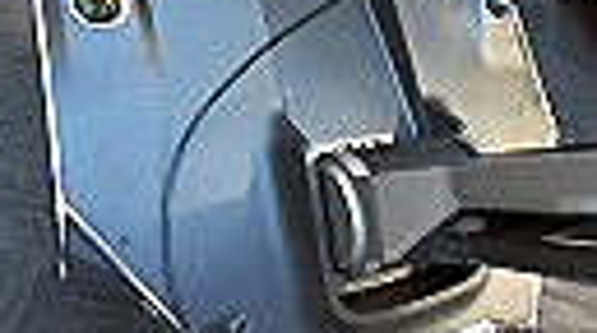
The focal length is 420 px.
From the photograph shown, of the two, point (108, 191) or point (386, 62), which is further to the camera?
point (386, 62)

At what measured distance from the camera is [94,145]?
37.2 centimetres

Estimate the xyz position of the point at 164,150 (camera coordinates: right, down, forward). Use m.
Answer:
(-0.128, -0.016, 0.395)

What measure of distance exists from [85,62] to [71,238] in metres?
0.162

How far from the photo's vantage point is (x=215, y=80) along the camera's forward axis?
1.412ft

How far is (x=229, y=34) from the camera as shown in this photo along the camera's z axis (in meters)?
0.448

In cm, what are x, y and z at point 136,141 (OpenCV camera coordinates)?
(-15.2, -2.4, 38.7)

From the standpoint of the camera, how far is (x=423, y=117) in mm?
536

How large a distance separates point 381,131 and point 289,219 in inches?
7.66

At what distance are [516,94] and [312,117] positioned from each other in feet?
1.058

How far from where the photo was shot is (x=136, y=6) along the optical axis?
410 millimetres

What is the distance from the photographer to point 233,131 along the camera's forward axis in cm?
42.6

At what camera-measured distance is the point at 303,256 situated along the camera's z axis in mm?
406

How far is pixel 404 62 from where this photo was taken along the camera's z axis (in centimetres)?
54.8

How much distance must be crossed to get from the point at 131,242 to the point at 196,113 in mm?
138

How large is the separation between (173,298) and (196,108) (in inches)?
7.17

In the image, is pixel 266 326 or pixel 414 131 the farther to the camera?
pixel 414 131

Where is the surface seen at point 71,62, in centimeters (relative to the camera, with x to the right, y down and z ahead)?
(-20.9, -9.6, 37.8)

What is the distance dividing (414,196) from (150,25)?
306 millimetres

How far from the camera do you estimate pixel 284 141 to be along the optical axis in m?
0.423

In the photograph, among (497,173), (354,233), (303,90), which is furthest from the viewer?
(303,90)

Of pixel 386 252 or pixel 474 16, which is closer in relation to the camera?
pixel 386 252

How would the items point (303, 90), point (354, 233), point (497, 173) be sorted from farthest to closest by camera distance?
point (303, 90), point (354, 233), point (497, 173)
